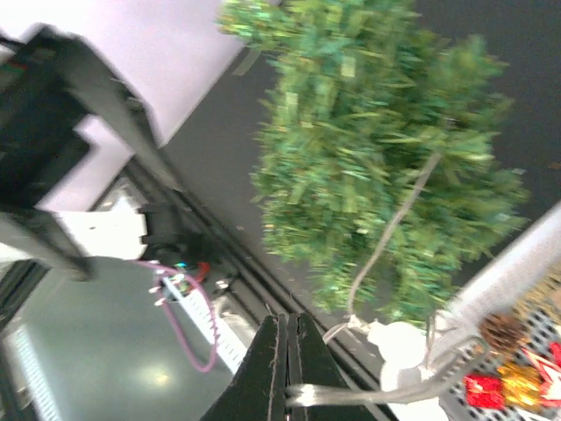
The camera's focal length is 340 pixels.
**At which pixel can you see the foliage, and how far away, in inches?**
(386, 132), 7.2 inches

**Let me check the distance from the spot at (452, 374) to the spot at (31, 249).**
17.9 inches.

